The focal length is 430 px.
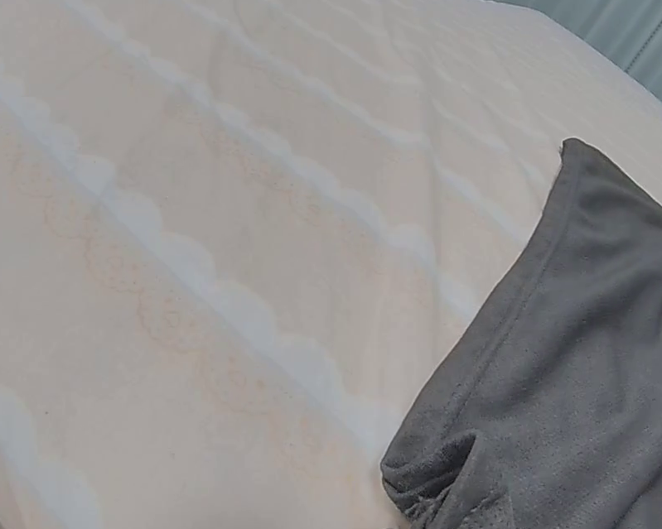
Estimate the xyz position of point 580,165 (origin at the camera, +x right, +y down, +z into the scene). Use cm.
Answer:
(18.8, -8.2, 29.4)

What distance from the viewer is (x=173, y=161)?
17.9 centimetres

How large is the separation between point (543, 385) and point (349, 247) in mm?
93

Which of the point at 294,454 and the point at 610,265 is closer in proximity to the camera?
the point at 294,454

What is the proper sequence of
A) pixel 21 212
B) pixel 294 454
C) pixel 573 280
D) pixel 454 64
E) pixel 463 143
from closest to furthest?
pixel 294 454 < pixel 21 212 < pixel 573 280 < pixel 463 143 < pixel 454 64

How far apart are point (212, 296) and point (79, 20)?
226 mm

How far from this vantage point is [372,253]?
0.174 meters

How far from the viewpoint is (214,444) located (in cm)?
11.3

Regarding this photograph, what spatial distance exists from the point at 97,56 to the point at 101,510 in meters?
0.224

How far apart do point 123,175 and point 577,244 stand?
0.730 ft

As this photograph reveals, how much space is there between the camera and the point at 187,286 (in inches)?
5.62

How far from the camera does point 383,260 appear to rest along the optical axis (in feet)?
0.567

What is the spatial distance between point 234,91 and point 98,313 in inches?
5.74

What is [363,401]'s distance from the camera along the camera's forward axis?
131 mm

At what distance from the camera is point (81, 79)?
201 mm

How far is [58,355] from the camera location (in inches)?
4.64

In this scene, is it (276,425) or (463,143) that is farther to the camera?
(463,143)

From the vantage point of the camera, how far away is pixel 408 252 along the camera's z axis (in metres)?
0.180

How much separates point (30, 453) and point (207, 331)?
63mm

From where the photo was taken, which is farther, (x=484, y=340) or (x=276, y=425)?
(x=484, y=340)

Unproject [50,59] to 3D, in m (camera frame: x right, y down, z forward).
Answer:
(-0.153, -0.112, 0.207)

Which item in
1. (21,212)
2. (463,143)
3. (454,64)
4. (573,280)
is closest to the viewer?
(21,212)

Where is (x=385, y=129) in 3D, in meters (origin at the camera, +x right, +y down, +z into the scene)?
(0.030, -0.078, 0.244)
